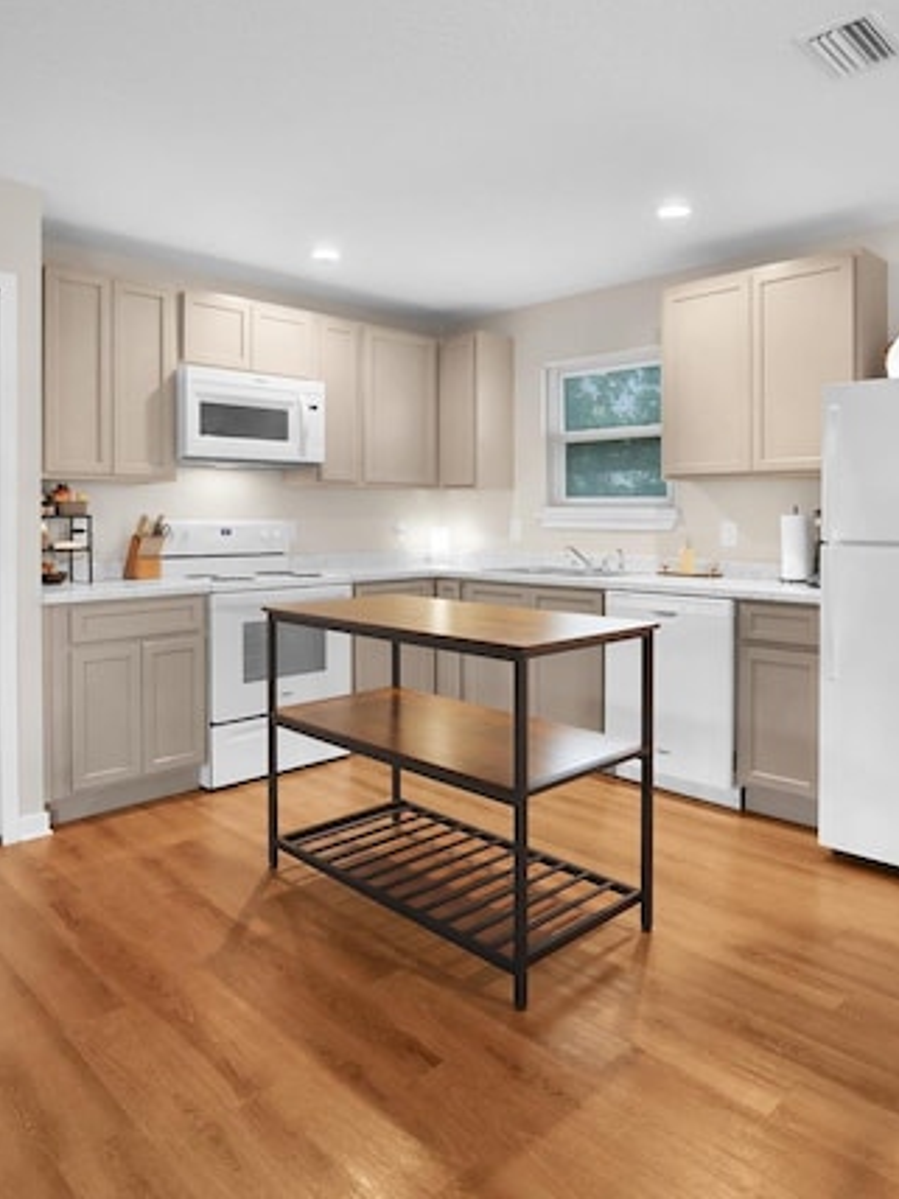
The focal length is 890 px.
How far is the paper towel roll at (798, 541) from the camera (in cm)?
379.5
